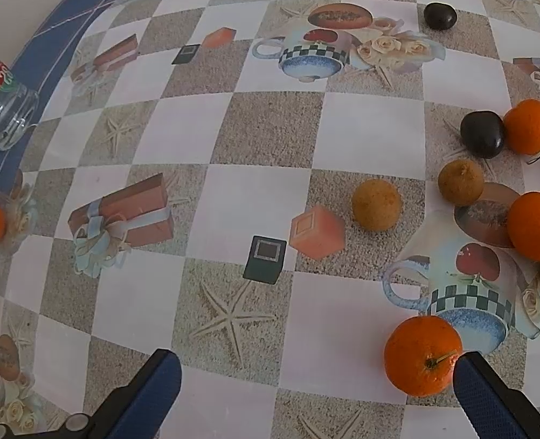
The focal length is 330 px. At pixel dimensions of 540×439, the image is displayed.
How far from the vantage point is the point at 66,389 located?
0.18 m

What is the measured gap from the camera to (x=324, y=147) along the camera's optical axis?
0.20 meters

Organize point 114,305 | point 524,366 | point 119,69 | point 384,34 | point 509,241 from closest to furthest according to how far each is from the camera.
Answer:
point 524,366 < point 509,241 < point 114,305 < point 384,34 < point 119,69

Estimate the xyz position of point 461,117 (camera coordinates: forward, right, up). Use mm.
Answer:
(182, 120, 70)

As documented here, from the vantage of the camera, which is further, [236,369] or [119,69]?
[119,69]

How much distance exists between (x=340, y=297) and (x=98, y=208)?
182 millimetres

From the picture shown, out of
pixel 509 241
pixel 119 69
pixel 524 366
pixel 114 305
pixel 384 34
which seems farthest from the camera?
pixel 119 69

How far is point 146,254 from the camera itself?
19.9cm

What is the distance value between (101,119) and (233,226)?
177mm

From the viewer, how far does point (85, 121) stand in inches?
10.56

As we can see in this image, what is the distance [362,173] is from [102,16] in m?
0.40

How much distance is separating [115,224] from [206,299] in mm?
91

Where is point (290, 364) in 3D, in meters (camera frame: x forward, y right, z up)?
(0.156, 0.009, -0.073)

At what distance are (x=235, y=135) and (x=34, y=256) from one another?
0.20 m

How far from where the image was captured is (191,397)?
162mm

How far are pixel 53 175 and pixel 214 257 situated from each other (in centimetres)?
19.4

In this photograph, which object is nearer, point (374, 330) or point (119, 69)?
point (374, 330)

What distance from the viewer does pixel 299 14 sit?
249 mm

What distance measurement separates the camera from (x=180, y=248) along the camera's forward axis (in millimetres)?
194

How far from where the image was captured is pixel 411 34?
0.709 ft

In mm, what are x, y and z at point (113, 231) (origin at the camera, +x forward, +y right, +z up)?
(212, -109, -6)

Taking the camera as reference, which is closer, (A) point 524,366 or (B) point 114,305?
(A) point 524,366

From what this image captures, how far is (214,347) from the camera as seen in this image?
0.17 meters
